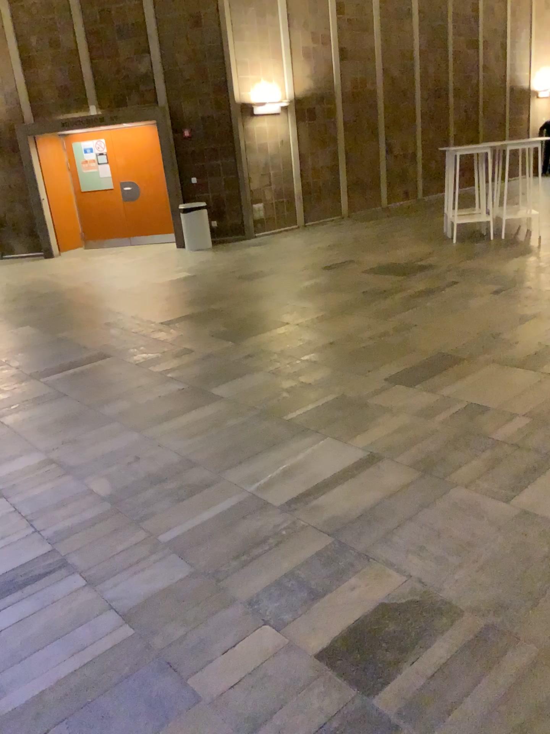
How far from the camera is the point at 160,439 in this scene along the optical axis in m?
3.21

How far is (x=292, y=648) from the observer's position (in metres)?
1.76

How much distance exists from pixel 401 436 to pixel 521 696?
150cm

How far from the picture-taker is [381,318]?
485 centimetres

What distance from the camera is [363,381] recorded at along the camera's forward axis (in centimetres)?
369

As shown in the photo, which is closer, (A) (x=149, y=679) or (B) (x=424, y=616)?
(A) (x=149, y=679)

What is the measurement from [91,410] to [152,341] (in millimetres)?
1328

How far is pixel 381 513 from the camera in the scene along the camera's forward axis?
2375 mm

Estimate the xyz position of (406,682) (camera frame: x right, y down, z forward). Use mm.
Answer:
(354, 859, 1617)

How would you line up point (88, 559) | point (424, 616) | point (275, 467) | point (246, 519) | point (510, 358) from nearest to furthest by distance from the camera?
point (424, 616), point (88, 559), point (246, 519), point (275, 467), point (510, 358)

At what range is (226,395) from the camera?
369cm

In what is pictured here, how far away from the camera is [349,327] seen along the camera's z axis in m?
4.73

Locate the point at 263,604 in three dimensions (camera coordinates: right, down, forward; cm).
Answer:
(-3, 79, 195)

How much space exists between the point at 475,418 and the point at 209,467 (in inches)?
53.0

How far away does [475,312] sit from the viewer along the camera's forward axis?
15.4ft

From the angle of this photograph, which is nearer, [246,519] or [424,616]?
[424,616]

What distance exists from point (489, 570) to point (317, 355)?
2.37 meters

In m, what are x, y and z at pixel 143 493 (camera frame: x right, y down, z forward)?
(-0.58, 0.59, 2.70)

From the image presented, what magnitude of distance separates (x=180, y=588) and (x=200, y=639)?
0.27 metres

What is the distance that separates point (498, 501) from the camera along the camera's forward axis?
234 centimetres

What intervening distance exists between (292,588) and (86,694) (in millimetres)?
691

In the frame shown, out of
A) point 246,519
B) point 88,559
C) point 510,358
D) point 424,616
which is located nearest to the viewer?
point 424,616
